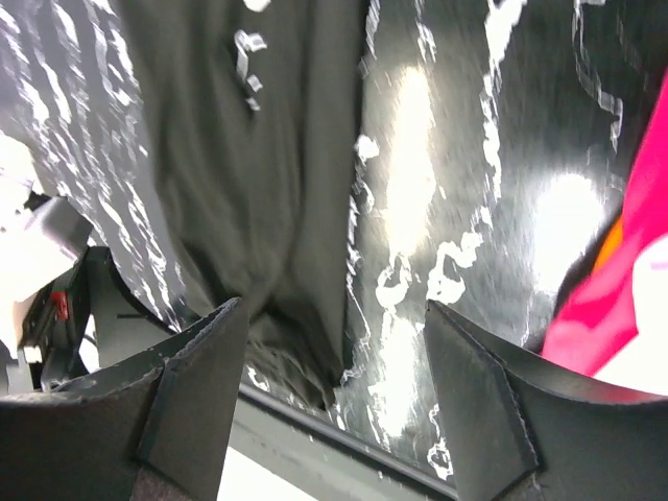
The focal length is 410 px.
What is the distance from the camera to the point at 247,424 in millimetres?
517

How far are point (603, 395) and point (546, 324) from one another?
0.206 m

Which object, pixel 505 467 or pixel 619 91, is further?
pixel 619 91

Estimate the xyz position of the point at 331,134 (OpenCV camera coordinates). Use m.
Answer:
(-0.004, -0.077, 0.262)

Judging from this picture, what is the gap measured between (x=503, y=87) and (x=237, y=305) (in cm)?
16.9

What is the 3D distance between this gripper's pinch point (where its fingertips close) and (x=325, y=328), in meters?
0.209

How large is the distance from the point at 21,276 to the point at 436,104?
0.766ft

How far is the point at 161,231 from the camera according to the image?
1.401 feet

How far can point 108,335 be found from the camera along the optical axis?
0.982ft

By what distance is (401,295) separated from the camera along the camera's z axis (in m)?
0.298

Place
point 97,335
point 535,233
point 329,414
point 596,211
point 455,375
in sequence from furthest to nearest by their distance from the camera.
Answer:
point 329,414
point 97,335
point 535,233
point 596,211
point 455,375

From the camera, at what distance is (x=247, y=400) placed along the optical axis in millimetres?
501

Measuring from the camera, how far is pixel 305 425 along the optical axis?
1.491ft

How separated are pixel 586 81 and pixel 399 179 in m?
0.109

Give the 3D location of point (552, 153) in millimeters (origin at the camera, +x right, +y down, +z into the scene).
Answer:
(109, -51, 206)

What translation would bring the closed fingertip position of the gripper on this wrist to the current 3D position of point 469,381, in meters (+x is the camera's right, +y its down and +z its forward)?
(0.033, 0.011, -0.051)

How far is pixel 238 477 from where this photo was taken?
2.013ft

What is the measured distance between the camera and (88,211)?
19.35 inches

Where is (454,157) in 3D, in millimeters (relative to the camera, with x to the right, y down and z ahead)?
(66, -56, 233)

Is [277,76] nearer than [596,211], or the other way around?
[596,211]

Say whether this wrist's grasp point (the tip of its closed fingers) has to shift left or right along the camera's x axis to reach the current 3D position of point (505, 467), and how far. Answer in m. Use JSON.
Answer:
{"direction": "right", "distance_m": 0.034}

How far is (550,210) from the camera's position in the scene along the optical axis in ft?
0.716

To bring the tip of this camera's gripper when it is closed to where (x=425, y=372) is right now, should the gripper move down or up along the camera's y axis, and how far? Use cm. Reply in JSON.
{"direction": "down", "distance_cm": 7.2}

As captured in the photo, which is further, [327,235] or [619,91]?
[327,235]

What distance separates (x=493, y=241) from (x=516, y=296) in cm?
3.9

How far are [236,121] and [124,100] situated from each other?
0.472ft

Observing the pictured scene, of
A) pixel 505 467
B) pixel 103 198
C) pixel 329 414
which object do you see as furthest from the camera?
pixel 103 198
